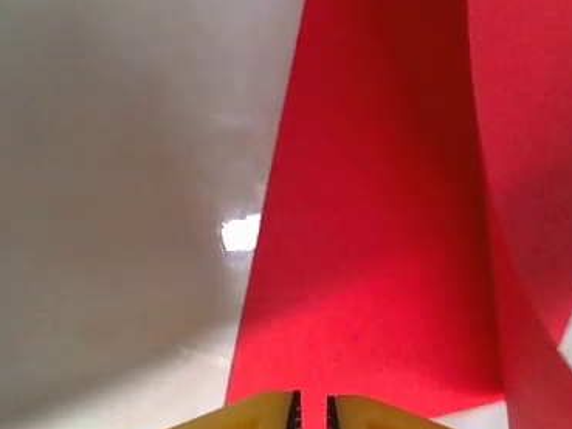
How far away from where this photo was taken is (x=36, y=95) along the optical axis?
7.7 cm

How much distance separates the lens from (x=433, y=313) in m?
0.13

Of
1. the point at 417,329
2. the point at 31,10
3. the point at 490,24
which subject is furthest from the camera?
the point at 417,329

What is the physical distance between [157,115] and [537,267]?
3.92 inches

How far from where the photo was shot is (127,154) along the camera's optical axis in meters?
0.09

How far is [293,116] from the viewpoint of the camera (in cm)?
9.6

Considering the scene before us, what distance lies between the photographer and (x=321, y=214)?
0.11 meters

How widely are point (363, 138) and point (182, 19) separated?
3.7 cm

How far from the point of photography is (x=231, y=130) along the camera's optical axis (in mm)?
92

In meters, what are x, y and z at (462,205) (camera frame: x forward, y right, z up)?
(0.121, 0.035, 0.002)

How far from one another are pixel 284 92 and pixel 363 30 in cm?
1.6

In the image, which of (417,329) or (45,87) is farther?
(417,329)

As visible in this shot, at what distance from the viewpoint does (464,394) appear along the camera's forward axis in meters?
0.15

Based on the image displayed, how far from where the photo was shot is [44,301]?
89 mm

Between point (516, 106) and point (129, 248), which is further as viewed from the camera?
point (516, 106)

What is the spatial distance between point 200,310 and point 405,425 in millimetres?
39

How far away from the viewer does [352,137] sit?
4.01 inches

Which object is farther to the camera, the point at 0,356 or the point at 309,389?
the point at 309,389

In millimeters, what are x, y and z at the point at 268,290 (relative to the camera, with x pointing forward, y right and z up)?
(107, -3, -13)

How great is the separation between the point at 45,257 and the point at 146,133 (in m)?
0.02

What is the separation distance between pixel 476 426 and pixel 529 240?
53mm

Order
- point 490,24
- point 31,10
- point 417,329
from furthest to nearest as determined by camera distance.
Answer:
point 417,329
point 490,24
point 31,10

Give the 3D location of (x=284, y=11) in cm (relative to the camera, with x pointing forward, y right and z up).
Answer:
(8.8, 0.0, 2.9)
